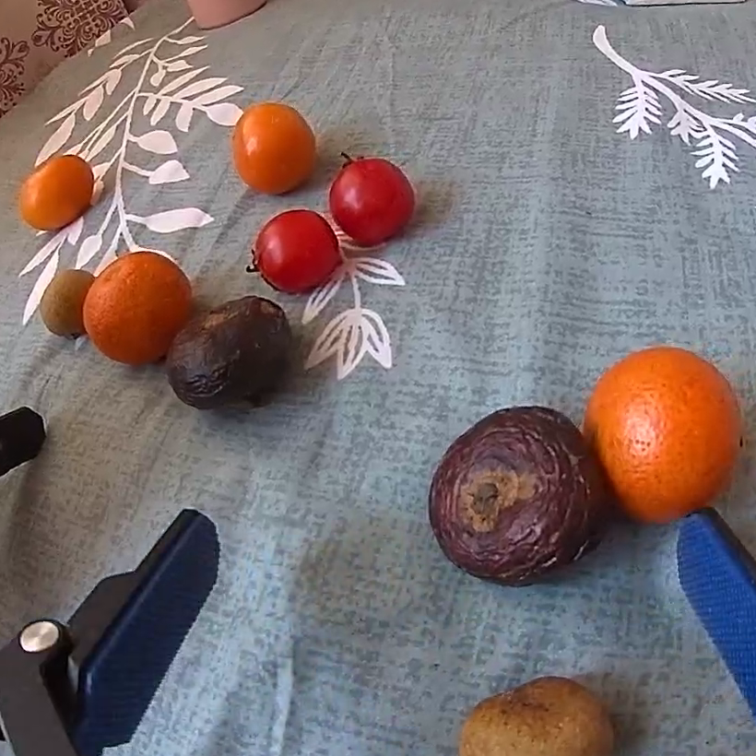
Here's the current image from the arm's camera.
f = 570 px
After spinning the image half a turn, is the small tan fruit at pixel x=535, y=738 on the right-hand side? No
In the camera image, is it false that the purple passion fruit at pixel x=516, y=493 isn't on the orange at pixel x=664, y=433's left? Yes
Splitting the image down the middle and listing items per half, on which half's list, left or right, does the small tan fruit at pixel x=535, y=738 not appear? Left
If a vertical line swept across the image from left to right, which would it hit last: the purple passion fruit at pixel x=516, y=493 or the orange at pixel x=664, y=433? The orange
